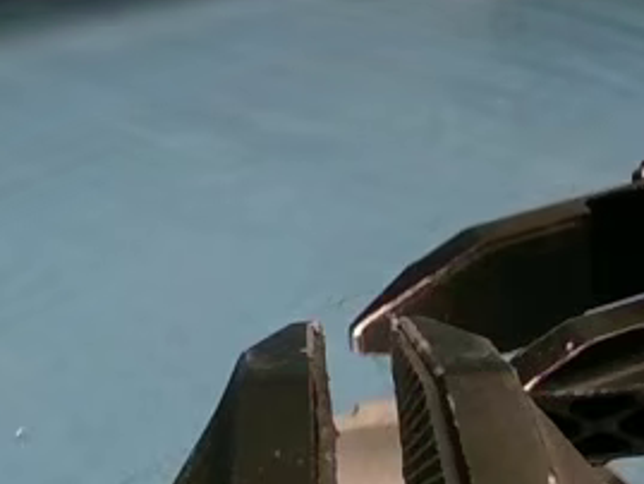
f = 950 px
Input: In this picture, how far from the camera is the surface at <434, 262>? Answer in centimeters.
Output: Looks like 17.9 cm.
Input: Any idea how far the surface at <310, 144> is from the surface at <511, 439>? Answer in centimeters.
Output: Approximately 35.7 cm.
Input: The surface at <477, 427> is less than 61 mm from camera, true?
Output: no
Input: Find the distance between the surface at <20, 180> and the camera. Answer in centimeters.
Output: The camera is 35.3 cm from the surface at <20, 180>.
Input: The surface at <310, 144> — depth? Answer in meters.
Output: The depth is 0.428 m.
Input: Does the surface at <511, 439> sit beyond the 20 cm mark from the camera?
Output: no
